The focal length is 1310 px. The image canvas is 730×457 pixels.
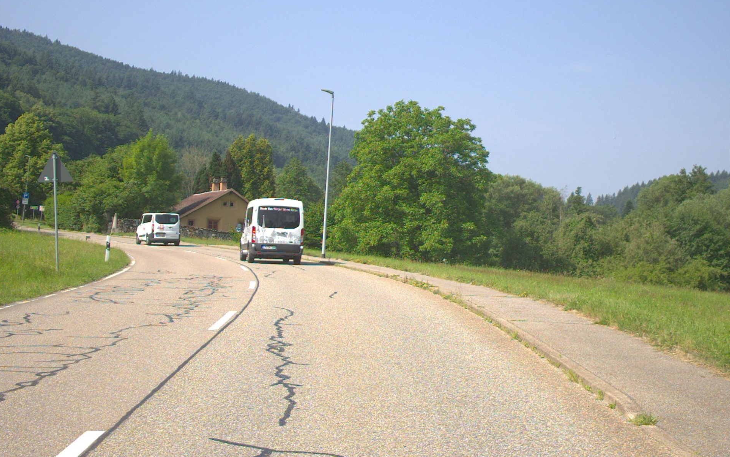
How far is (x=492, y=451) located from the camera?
845 centimetres

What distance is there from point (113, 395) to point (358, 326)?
7.43 meters

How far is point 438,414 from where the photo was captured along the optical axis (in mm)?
10254

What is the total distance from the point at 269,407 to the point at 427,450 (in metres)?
2.22

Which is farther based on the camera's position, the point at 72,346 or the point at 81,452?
the point at 72,346

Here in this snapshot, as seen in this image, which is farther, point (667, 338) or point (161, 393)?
point (667, 338)

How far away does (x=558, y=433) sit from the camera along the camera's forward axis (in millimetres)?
9224

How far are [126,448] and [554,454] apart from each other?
2.76 m

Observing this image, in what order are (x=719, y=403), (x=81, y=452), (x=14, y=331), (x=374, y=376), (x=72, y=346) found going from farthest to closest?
(x=14, y=331), (x=72, y=346), (x=374, y=376), (x=719, y=403), (x=81, y=452)

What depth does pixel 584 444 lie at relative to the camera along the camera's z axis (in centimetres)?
881

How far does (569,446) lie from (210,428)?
2514 mm

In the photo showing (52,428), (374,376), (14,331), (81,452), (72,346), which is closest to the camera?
(81,452)

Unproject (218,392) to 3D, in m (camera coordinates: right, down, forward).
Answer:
(-1.24, 1.38, 11.15)

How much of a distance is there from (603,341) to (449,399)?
5005 millimetres

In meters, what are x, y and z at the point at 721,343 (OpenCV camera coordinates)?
(3.69, 1.18, 13.57)

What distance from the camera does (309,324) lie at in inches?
728

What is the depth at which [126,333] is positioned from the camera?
53.9 feet

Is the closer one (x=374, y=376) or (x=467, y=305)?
(x=374, y=376)

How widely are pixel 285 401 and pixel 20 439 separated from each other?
2520 millimetres

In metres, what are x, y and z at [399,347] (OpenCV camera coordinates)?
(0.40, 1.38, 15.27)

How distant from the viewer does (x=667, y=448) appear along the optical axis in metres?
8.62

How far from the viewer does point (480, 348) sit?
49.7 ft

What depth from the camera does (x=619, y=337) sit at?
53.2ft
